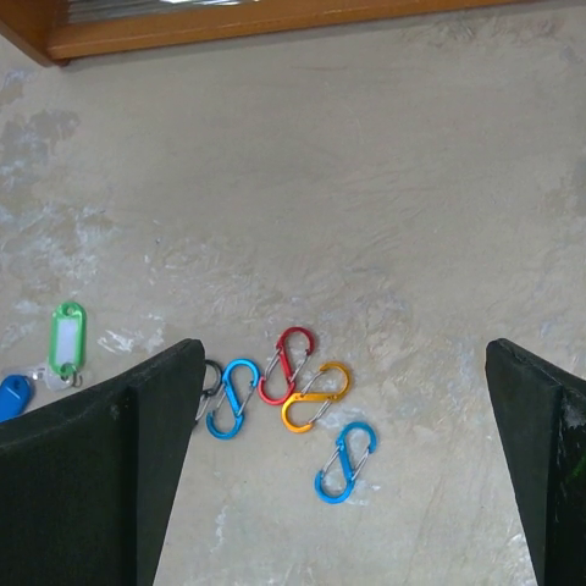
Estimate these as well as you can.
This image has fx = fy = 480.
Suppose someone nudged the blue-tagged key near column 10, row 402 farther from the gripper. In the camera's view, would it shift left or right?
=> left
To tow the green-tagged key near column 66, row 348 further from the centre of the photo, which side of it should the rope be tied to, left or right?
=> left
